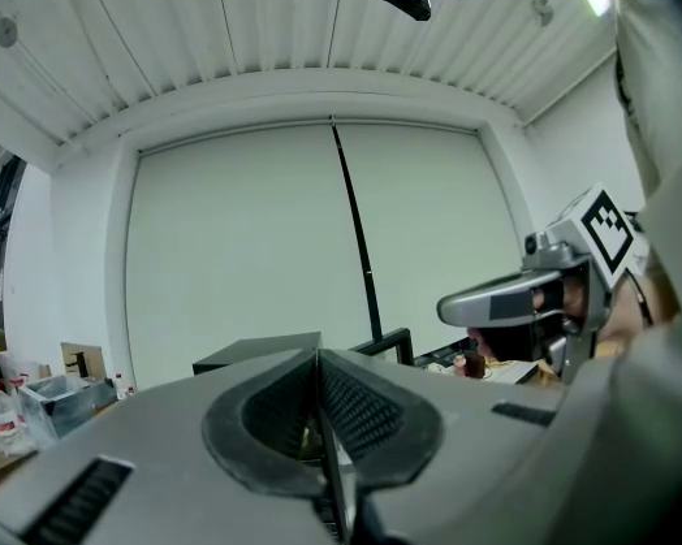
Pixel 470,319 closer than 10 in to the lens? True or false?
True.
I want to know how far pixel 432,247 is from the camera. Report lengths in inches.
Approximately 58.5 in.
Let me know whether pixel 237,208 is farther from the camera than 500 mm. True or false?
True.
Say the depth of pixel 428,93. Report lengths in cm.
Approximately 137.2 cm.
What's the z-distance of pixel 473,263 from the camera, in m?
Approximately 1.575 m.
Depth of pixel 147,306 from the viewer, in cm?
Approximately 97.2 cm.
